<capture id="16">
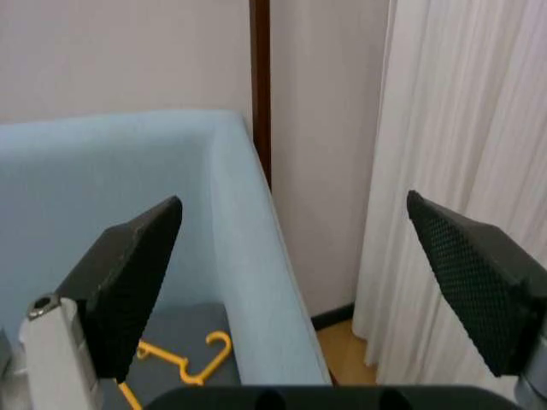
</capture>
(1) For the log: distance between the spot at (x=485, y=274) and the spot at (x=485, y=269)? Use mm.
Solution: 1 mm.
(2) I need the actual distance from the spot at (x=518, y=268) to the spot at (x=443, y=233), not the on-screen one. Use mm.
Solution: 23 mm.
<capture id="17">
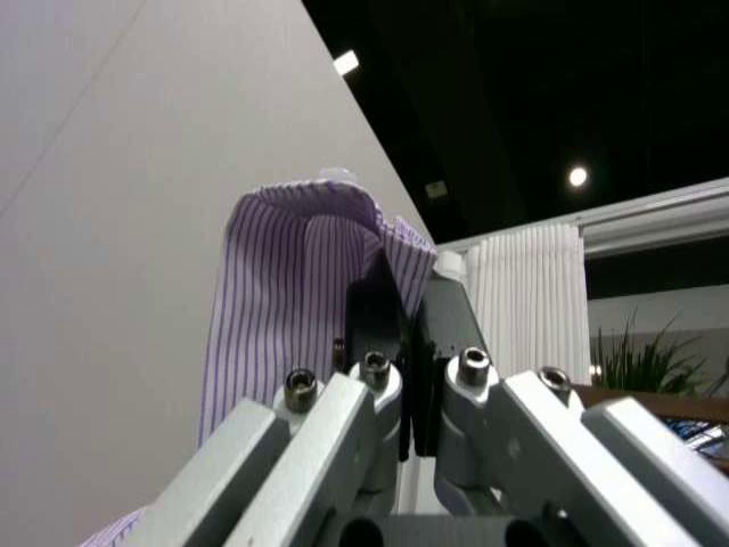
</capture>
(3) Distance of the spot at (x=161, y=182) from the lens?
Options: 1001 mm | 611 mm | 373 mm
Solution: 611 mm
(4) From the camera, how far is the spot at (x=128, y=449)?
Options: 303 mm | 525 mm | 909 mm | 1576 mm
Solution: 525 mm
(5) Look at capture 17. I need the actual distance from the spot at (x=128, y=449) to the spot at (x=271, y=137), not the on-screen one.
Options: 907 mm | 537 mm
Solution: 537 mm
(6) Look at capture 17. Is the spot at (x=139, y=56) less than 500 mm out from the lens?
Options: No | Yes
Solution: No
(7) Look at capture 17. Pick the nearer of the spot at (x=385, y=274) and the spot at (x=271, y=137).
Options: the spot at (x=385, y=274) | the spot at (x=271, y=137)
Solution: the spot at (x=385, y=274)
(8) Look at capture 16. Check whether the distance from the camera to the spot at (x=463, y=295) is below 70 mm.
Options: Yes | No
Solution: No
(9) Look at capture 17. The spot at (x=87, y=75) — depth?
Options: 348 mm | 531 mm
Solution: 531 mm
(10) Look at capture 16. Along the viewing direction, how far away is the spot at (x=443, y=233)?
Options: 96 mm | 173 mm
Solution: 96 mm
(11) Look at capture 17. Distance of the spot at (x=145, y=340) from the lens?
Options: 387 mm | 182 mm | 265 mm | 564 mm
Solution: 564 mm
